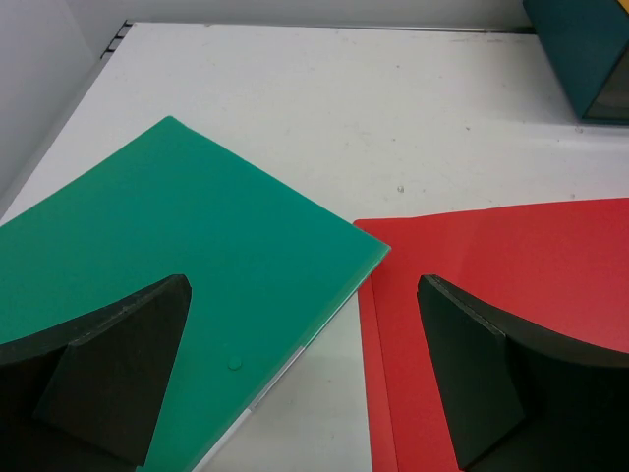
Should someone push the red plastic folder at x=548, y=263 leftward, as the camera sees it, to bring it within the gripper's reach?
yes
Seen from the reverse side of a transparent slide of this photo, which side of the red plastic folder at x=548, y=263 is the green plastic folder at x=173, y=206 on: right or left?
right
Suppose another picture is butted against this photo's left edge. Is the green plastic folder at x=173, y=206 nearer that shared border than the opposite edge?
yes
